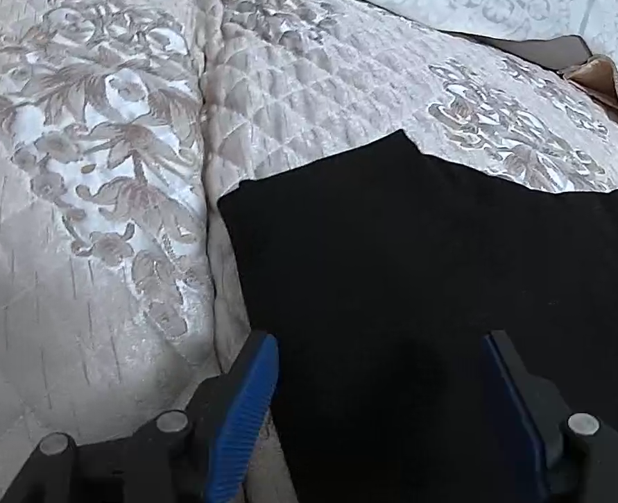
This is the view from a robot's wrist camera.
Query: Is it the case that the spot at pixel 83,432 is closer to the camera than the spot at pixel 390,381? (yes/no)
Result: Yes
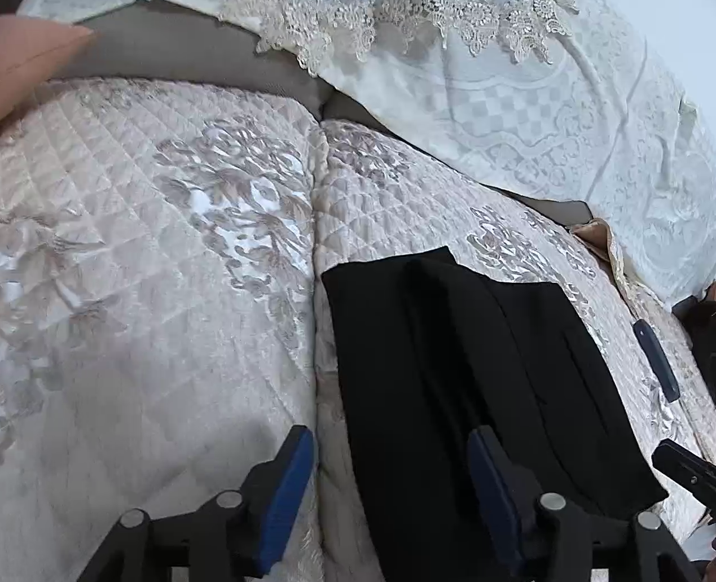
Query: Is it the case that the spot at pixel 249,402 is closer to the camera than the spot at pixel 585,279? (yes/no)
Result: Yes
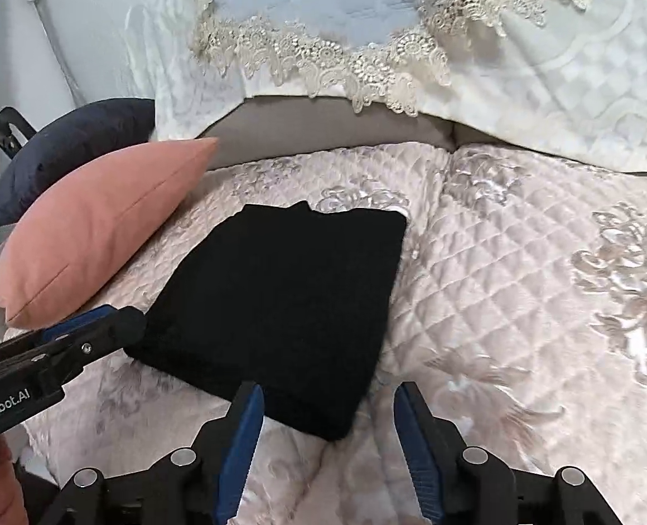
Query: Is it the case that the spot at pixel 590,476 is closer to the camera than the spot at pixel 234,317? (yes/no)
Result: Yes
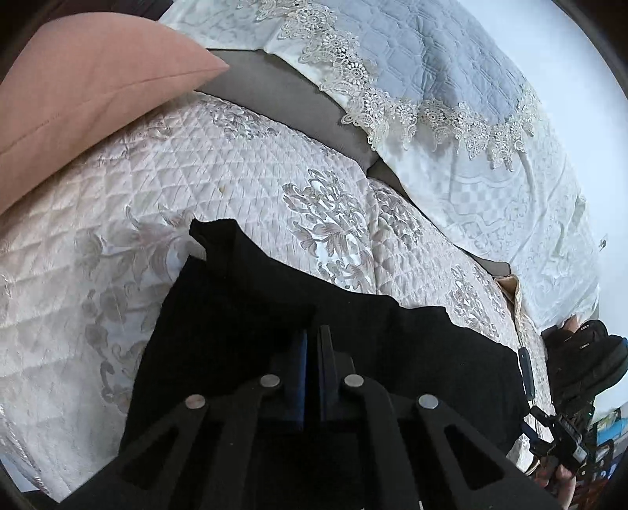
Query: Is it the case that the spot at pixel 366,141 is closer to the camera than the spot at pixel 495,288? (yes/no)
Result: Yes
